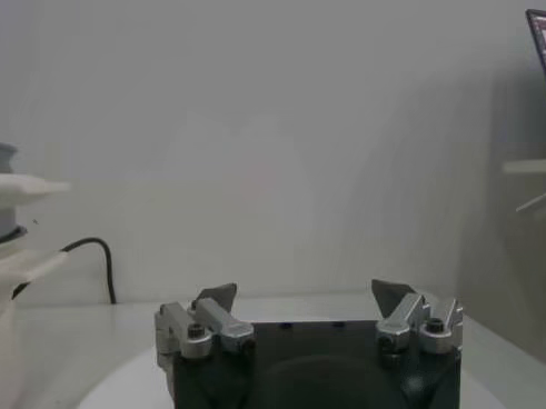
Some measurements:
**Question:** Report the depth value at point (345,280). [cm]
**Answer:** Approximately 60.2 cm.

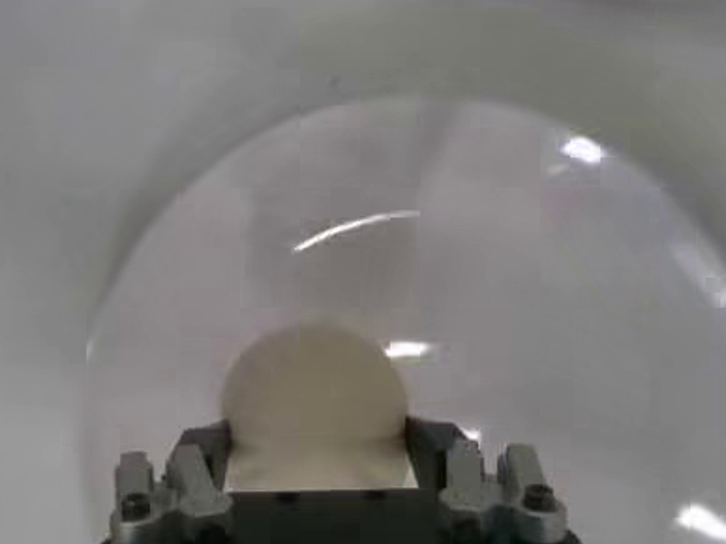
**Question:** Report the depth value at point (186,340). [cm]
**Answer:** Approximately 27.7 cm.

